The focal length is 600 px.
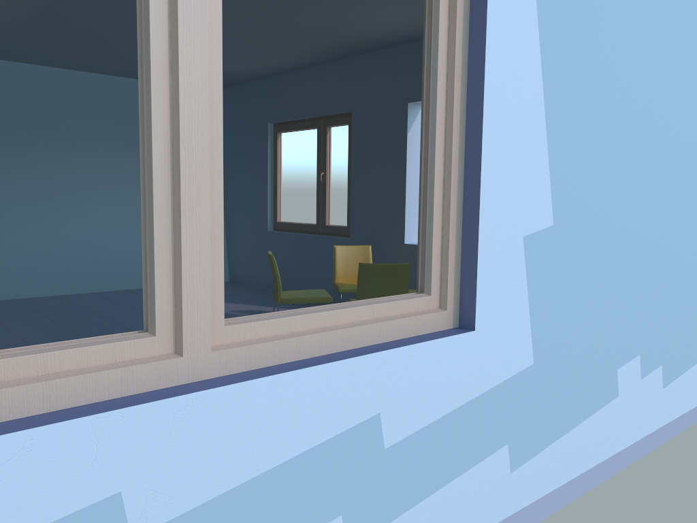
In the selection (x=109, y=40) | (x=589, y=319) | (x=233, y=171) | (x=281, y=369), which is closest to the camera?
(x=281, y=369)

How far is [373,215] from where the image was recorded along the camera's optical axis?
230 inches

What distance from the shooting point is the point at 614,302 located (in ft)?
8.46

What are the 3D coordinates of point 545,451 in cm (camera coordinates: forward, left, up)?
(230, -75, -73)

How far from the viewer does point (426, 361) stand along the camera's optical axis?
70.4 inches

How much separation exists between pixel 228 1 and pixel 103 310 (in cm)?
321

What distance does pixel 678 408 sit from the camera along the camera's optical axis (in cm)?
318

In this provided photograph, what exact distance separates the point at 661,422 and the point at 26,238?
614 cm

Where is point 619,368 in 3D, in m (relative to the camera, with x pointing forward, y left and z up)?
(2.67, -1.20, -0.47)

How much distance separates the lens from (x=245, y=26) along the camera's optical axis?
4.91 m

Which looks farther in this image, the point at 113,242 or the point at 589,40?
the point at 113,242

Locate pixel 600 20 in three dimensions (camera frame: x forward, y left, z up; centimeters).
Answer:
(228, -95, 91)

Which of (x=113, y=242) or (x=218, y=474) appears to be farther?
(x=113, y=242)

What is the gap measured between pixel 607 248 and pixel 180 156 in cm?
187

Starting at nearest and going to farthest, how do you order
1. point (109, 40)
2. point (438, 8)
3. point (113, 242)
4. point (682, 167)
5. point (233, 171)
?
1. point (438, 8)
2. point (682, 167)
3. point (109, 40)
4. point (113, 242)
5. point (233, 171)

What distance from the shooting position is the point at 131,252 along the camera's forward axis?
23.4 ft

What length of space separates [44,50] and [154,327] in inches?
222

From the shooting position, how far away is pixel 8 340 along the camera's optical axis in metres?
4.62

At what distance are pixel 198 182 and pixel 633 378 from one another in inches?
90.6

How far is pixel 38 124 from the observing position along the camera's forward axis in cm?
652

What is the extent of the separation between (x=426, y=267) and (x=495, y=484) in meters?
0.82

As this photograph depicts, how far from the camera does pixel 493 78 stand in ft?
6.17

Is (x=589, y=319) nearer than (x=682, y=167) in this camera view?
Yes
